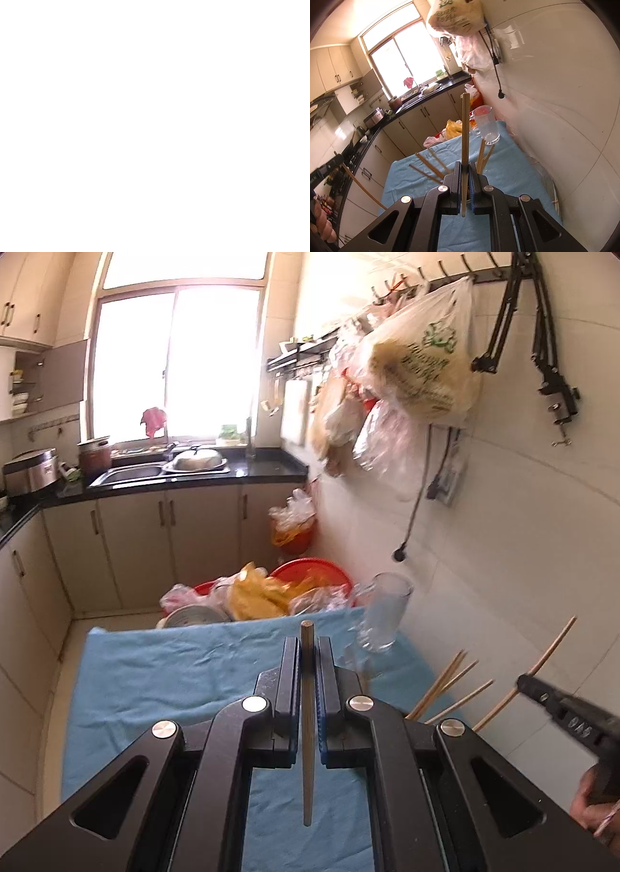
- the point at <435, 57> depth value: 5.3ft
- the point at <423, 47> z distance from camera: 4.8ft
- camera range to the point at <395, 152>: 5.3ft
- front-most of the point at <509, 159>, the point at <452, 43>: the point at <509, 159>
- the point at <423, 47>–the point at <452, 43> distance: 2.1ft
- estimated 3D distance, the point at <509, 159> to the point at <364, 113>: 8.1ft
